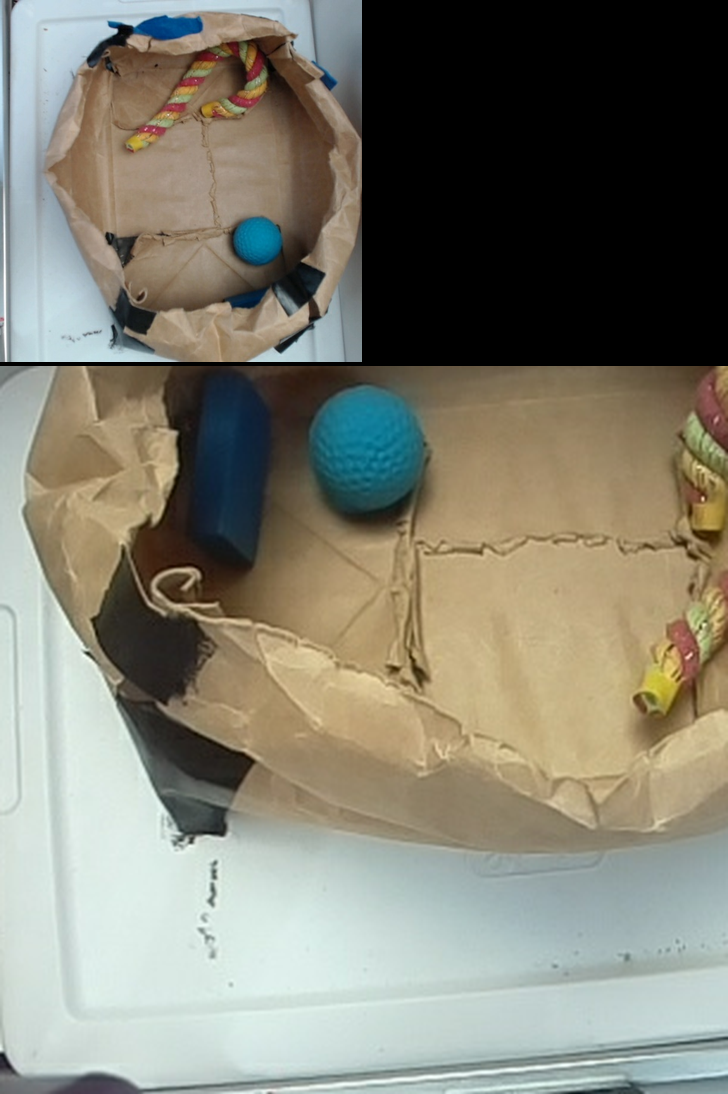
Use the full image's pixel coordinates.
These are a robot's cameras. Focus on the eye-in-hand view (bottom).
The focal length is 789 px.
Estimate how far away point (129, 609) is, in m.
0.170
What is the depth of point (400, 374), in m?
0.298
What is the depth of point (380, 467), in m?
0.266
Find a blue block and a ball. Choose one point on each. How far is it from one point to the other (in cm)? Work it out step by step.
Blue block: pixel (227, 467), depth ≈ 27.0 cm
Ball: pixel (365, 448), depth ≈ 26.2 cm
Offset in the image plane ≈ 4.9 cm
Depth offset = 27.0 - 26.2 = 0.8 cm
Straight-line distance = √(offset in the image plane² + depth offset²) = √(4.9² + 0.8²) = 5.0 cm
